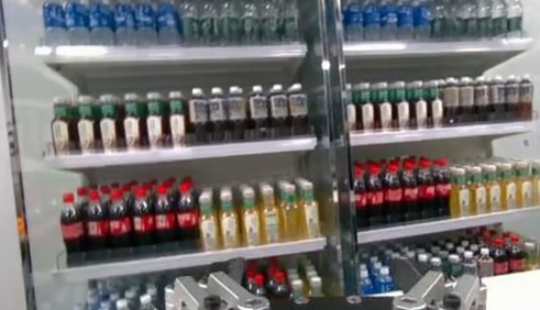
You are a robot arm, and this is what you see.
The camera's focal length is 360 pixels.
Camera-to-spot at pixel (97, 22) range? (in meters) A rough figure will do.

I'd say 1.3 m.

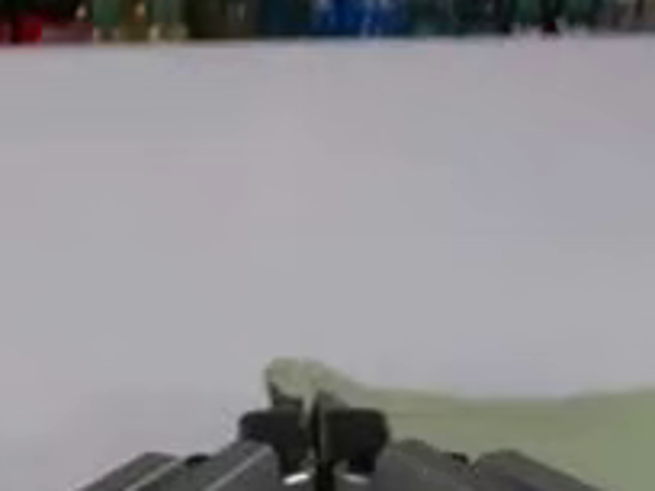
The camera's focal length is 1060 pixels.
Camera-to-spot at pixel (402, 81) range? (in meters) A rough figure will do.

I'd say 0.4 m.

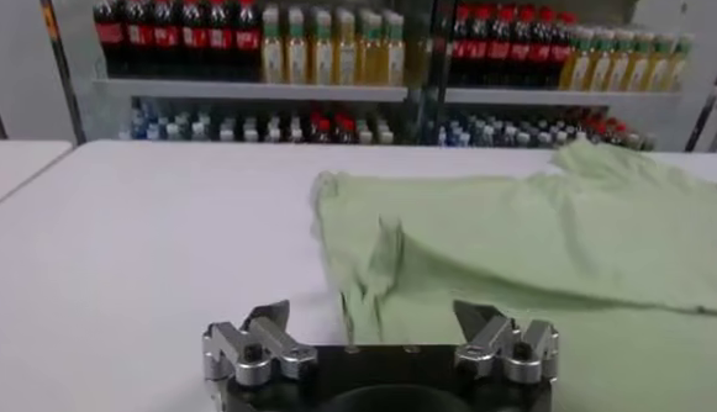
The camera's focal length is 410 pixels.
Camera-to-spot at pixel (425, 275) range? (in meters) A rough figure will do.

I'd say 0.3 m.

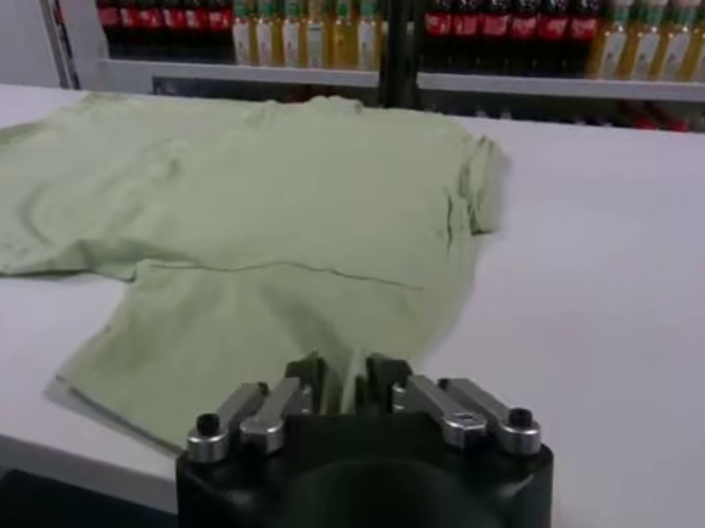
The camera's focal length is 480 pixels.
Camera-to-spot at pixel (272, 171) range? (in meters) A rough figure will do.

I'd say 0.4 m.

